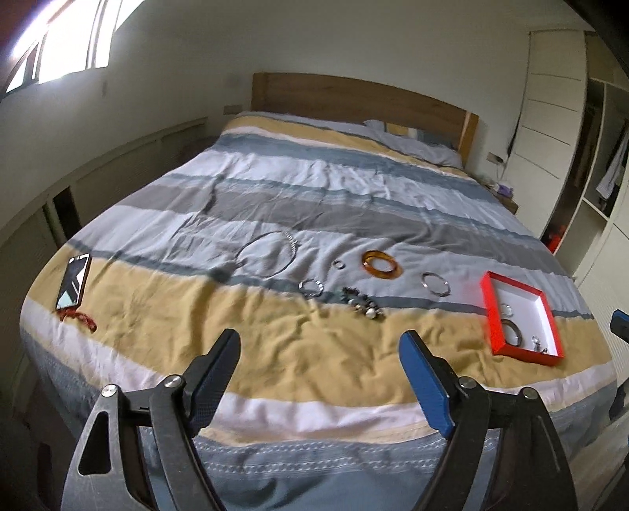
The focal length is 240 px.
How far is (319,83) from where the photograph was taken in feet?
4.78

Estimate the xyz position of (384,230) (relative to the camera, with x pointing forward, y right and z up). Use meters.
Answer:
(0.587, 0.161, 0.093)

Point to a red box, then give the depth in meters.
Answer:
(491, 315), 0.385 meters

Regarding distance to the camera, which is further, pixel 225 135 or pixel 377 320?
pixel 225 135

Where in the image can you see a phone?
(74, 280)

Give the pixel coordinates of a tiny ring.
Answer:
(338,264)

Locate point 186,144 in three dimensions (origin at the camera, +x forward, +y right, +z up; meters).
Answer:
(1.558, -1.084, 1.002)

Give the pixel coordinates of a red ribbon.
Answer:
(79, 317)

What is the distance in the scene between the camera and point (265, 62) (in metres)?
1.37

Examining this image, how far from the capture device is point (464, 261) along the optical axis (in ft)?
1.77

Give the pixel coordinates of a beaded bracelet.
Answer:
(311, 287)

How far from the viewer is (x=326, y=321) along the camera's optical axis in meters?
0.36

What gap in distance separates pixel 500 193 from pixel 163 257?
2310 mm

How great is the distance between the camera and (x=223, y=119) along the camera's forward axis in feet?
5.62

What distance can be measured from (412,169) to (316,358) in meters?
1.19

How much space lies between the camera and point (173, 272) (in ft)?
1.26

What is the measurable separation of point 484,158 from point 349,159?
1.55 metres

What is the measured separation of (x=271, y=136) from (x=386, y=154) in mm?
693

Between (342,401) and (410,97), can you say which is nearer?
(342,401)

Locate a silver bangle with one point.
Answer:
[434, 284]

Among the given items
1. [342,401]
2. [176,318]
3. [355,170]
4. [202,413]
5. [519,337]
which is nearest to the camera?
[202,413]

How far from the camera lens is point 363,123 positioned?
1.61 metres

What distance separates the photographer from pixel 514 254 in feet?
2.00
